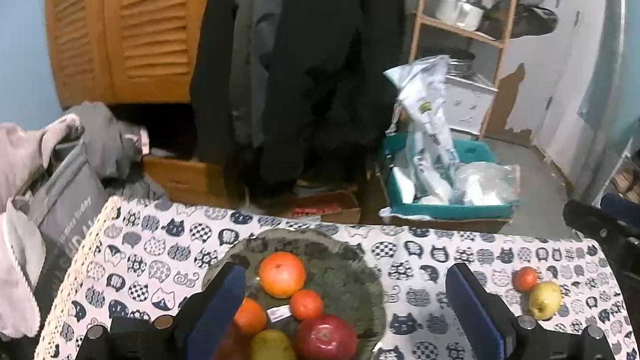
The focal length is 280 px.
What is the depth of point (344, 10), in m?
0.45
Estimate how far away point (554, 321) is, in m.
0.36
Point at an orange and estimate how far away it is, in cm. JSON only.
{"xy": [282, 273], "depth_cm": 34.3}
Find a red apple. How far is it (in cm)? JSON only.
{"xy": [324, 340], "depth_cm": 27.1}
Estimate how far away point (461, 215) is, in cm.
58.9
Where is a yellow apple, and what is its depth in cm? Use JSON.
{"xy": [546, 297], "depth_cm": 34.0}
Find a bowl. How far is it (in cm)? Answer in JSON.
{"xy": [349, 289], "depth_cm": 37.6}
